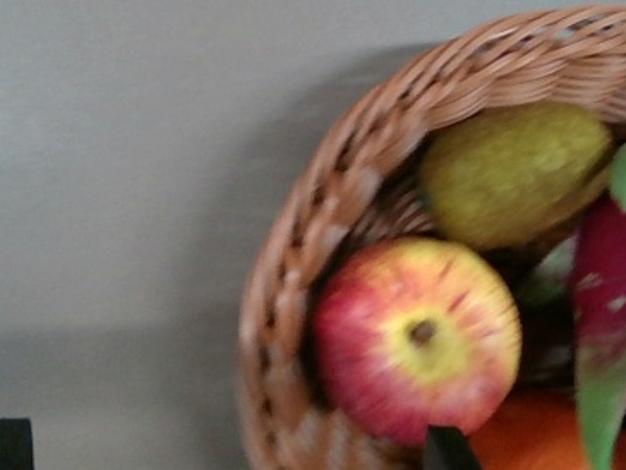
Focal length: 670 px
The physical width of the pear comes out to 6.3 cm.
